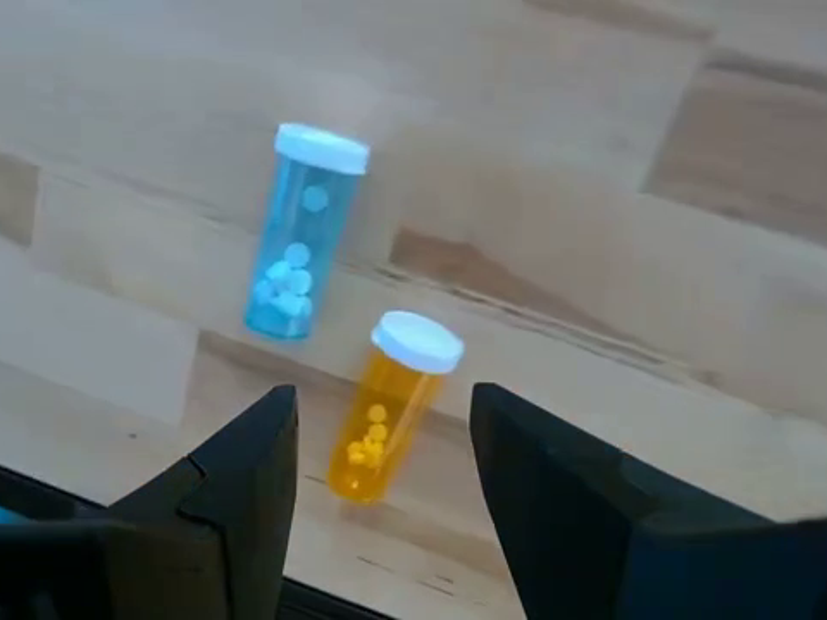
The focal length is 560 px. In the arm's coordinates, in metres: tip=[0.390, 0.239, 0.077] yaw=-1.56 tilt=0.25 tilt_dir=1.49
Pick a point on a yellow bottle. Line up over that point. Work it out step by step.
Yellow bottle: pixel (419, 350)
Where the gripper would land: (432, 290)
Error right in the picture: about -0.001 m
Error up in the picture: about -0.013 m
Picture right, in the arm's axes = (cos(yaw), sin(yaw)) = (cos(-1.56), sin(-1.56)) = (0.011, -1.000)
Picture up, in the arm's axes = (-sin(yaw), cos(yaw)) = (1.000, 0.011)
Move = error right * picture right + error up * picture up = -0.001 * (0.011, -1.000) + (-0.013) * (1.000, 0.011) = (-0.013, 0.001) m
Goal = tip + move = (0.390, 0.239) + (-0.013, 0.001) = (0.377, 0.240) m
Length of the move = sqrt((-0.013)^2 + 0.001^2) = 0.013 m
Lined up to begin with (within 0.02 m)? 0.013 < 0.02, so yes
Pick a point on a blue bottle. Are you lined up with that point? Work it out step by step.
Blue bottle: pixel (323, 157)
Where the gripper would land: (432, 290)
Error right in the picture: about -0.030 m
Error up in the picture: about 0.042 m
Picture right, in the arm's axes = (cos(yaw), sin(yaw)) = (cos(-1.56), sin(-1.56)) = (0.011, -1.000)
Picture up, in the arm's axes = (-sin(yaw), cos(yaw)) = (1.000, 0.011)
Move = error right * picture right + error up * picture up = -0.030 * (0.011, -1.000) + 0.042 * (1.000, 0.011) = (0.042, 0.030) m
Goal = tip + move = (0.390, 0.239) + (0.042, 0.030) = (0.432, 0.269) m
Length of the move = sqrt(0.042^2 + 0.030^2) = 0.052 m
Lined up (within 0.02 m)? 0.052 >= 0.02, so no
